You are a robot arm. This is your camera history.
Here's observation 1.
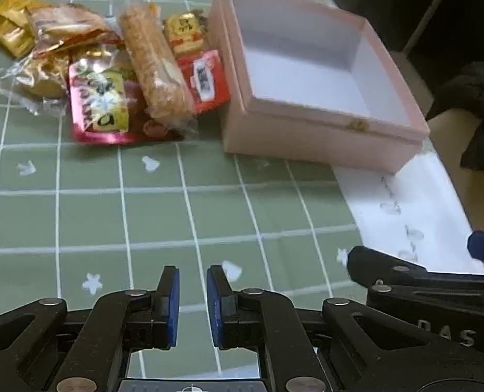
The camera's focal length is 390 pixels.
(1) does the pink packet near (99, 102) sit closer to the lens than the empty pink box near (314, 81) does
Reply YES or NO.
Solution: YES
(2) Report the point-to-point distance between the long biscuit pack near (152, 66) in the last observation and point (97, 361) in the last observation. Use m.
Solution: 0.285 m
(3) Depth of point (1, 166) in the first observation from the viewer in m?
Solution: 0.262 m
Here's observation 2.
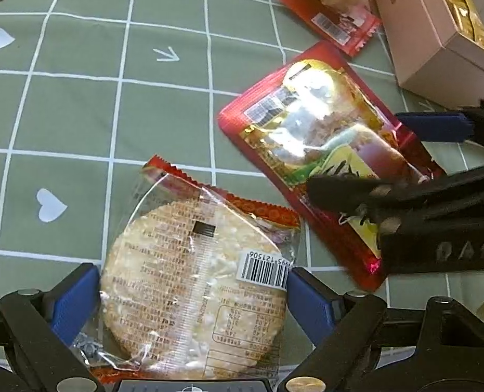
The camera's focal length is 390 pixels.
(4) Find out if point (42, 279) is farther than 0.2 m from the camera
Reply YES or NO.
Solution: NO
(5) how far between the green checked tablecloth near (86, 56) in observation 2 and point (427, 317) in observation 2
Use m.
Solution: 0.200 m
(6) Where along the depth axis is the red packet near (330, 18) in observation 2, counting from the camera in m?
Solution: 0.266 m
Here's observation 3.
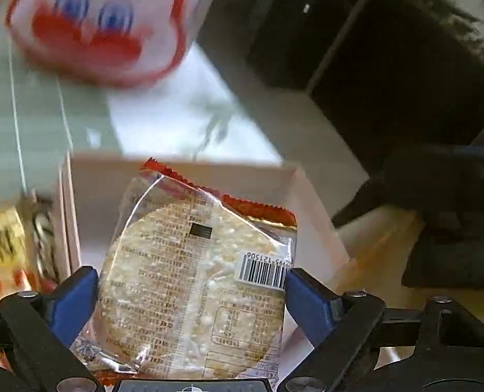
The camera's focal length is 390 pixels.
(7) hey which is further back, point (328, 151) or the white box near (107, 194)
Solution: Point (328, 151)
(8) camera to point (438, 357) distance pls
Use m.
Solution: 0.068 m
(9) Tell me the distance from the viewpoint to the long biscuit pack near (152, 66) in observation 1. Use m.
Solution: 0.309 m
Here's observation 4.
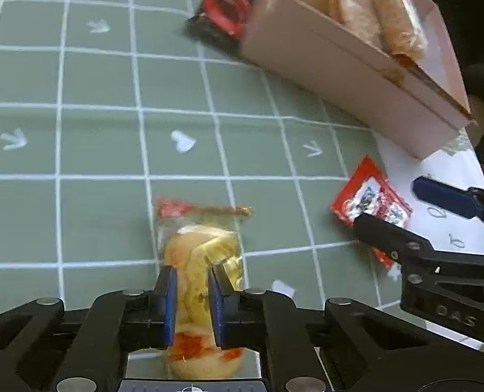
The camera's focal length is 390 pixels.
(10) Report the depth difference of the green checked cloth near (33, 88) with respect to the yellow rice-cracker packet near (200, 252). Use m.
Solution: 0.052 m
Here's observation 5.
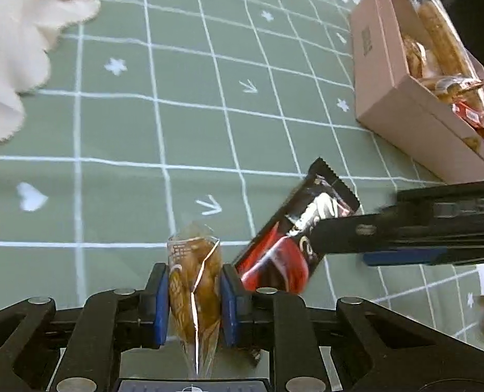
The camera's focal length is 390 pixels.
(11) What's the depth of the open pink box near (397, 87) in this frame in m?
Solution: 0.294 m
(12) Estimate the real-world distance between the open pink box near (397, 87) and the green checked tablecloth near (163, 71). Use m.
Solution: 0.187 m
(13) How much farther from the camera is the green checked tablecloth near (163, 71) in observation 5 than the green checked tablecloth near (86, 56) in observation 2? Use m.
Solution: 0.058 m
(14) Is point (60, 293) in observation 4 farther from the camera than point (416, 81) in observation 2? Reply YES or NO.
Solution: NO
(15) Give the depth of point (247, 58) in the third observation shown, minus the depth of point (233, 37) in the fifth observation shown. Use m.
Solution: 2.064 m
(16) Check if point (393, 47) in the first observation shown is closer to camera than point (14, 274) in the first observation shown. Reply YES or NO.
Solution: NO
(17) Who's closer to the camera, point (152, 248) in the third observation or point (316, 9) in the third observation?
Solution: Point (152, 248) in the third observation
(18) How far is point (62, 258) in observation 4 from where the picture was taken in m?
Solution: 0.176 m
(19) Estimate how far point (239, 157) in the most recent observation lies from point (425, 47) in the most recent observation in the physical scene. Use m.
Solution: 0.310 m
